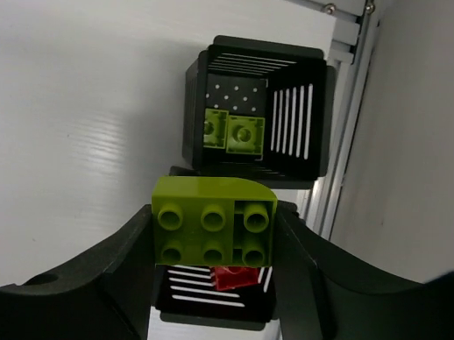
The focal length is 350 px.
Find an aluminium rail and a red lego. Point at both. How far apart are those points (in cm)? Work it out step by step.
Aluminium rail: at (339, 162), depth ≈ 36.5 cm
Red lego: at (234, 277), depth ≈ 23.9 cm
Gap across the image ≈ 14.0 cm
Depth gap = 36.5 - 23.9 = 12.6 cm
Total distance = sqrt(gap across the image^2 + depth gap^2) = sqrt(14.0^2 + 12.6^2) = 18.8 cm
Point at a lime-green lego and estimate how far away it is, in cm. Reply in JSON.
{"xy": [212, 224], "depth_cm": 12.5}
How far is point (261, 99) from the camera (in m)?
0.309
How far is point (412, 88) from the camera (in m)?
0.314
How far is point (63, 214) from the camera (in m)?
0.285
